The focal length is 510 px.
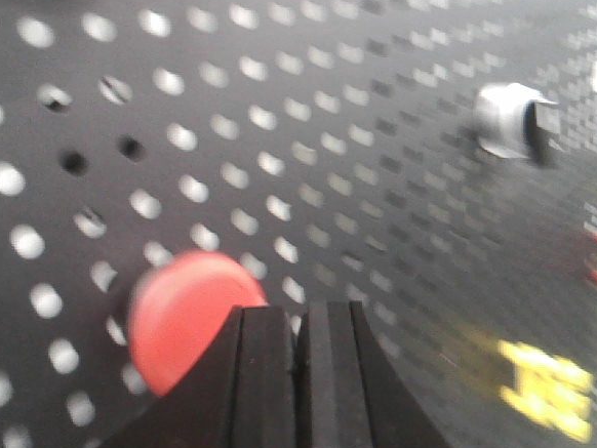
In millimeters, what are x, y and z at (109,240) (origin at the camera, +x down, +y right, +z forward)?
(5, -55, 147)

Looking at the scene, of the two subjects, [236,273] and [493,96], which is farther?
[493,96]

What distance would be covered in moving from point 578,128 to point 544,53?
7.2cm

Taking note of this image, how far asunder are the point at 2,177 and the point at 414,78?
0.169 meters

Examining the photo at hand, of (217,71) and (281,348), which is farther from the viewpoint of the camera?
(217,71)

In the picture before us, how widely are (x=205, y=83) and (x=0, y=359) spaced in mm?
97

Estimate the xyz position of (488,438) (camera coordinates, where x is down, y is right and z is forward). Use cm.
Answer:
(12.4, 11.0, 30.0)

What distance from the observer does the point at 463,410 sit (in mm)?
277

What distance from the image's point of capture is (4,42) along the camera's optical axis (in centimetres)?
12.6

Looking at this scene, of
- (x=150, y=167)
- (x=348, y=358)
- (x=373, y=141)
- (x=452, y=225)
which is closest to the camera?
(x=348, y=358)

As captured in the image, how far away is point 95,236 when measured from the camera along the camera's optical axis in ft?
0.474

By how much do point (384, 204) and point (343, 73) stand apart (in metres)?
0.058

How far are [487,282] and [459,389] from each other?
0.059 meters

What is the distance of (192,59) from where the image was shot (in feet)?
0.512

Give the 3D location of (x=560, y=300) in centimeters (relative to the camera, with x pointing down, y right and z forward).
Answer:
(5.3, 18.1, 35.4)

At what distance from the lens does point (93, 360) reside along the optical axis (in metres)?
0.148

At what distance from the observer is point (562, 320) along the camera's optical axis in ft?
1.182

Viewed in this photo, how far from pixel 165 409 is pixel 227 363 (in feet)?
0.048

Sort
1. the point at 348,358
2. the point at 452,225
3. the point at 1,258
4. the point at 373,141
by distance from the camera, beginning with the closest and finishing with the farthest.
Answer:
1. the point at 348,358
2. the point at 1,258
3. the point at 373,141
4. the point at 452,225

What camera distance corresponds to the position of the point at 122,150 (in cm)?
14.6

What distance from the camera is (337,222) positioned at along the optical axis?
0.199 m

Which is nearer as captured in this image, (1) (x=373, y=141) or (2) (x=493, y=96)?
(1) (x=373, y=141)

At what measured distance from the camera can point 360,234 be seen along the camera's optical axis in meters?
0.208
